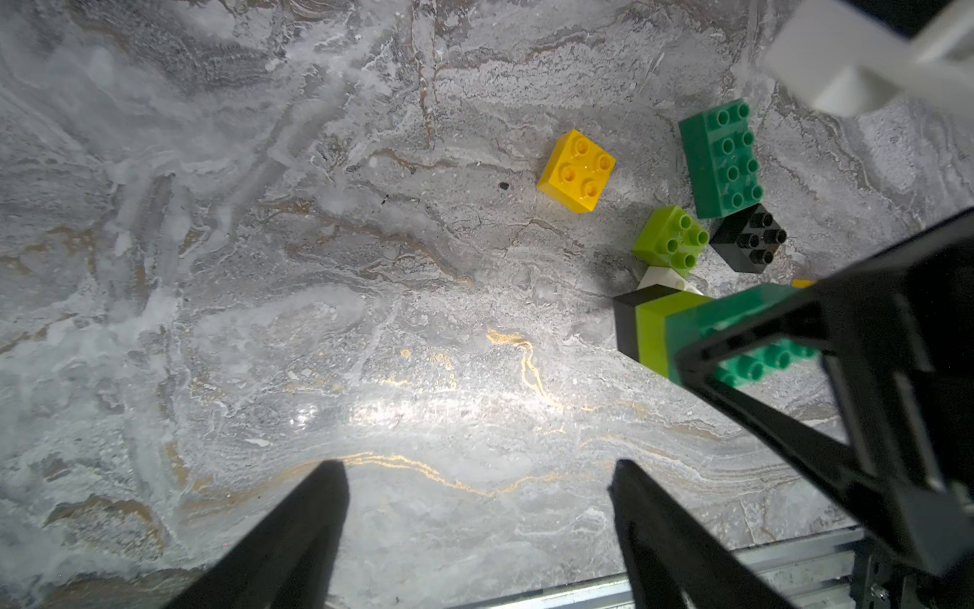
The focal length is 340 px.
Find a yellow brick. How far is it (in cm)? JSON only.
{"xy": [576, 174], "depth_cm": 18.9}
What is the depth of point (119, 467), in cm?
17.3
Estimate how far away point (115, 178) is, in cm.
16.1
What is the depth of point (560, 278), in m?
0.219
